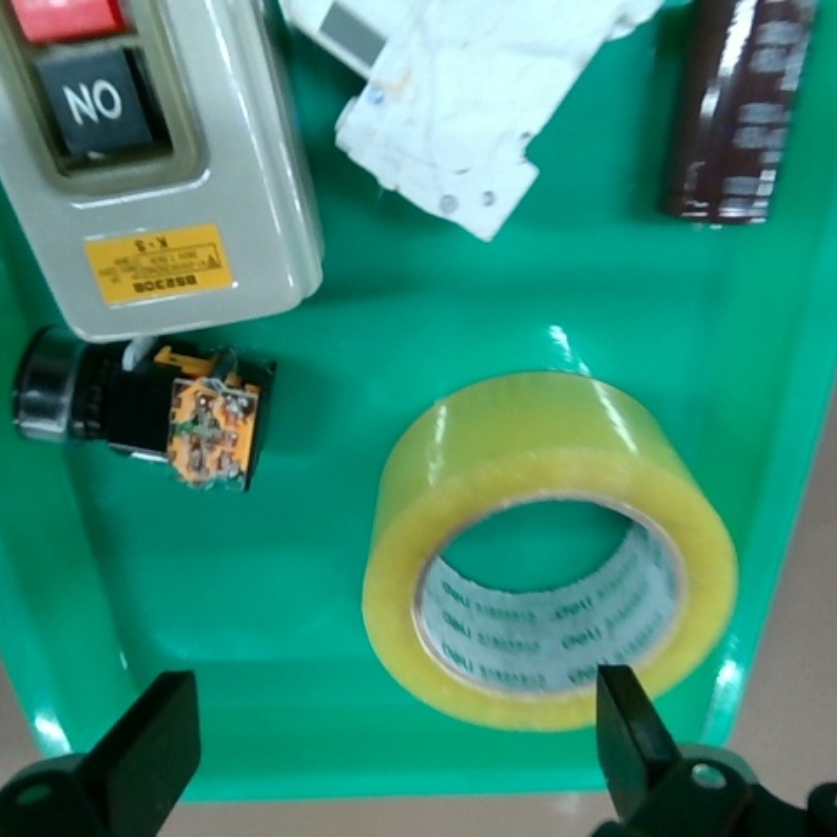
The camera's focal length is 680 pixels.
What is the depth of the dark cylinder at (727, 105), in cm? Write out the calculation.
Actual span ≈ 2.6 cm
Edges: (681, 97), (791, 117)
Apparent span = sqrt((791 - 681)^2 + (117 - 97)^2) = 112 px
Distance = focal length * actual span / apparent span = 680 * 2.6 / 112 = 15.8 cm
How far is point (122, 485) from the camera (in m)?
0.234
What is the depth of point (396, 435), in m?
0.229
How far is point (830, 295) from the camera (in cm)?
18.1
